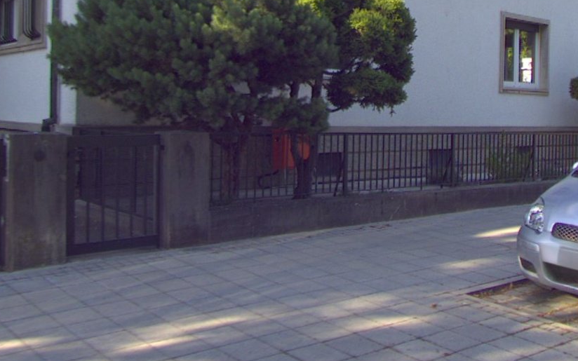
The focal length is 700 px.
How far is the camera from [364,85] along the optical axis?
8047mm

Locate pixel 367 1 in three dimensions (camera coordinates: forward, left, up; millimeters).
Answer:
(8500, -982, 2146)

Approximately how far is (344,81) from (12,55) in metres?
5.94

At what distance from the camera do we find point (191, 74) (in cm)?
686

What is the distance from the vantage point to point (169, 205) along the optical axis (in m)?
6.93

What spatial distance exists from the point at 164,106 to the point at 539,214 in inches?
144

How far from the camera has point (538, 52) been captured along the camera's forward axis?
16388mm

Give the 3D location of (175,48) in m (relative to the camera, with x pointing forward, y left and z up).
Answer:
(6.84, 1.13, 1.26)

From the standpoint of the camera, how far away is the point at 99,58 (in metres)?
7.33

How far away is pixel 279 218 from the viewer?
776 cm

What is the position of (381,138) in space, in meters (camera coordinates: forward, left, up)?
(12.83, -1.70, 0.75)

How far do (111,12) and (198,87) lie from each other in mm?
1099

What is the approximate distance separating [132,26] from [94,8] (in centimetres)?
125

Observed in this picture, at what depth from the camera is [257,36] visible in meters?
6.90

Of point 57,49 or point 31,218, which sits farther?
point 57,49

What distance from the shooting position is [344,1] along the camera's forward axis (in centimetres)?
1021

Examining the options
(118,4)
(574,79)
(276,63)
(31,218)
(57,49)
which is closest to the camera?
(31,218)

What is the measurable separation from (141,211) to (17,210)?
2.16 metres

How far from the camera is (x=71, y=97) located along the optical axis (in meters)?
9.41

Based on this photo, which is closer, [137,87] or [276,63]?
[137,87]

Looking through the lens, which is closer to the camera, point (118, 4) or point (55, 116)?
point (118, 4)

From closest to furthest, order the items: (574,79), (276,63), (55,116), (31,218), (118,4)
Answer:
(31,218), (118,4), (276,63), (55,116), (574,79)

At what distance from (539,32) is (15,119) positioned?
38.9 feet
